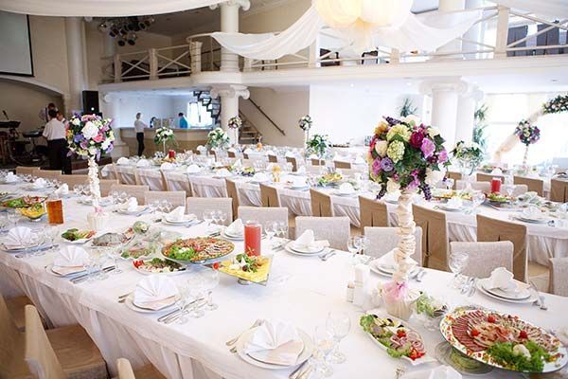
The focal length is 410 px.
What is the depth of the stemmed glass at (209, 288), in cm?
204.9
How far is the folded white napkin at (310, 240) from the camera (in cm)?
283.4
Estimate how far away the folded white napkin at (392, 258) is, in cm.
245.9
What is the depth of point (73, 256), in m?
2.508
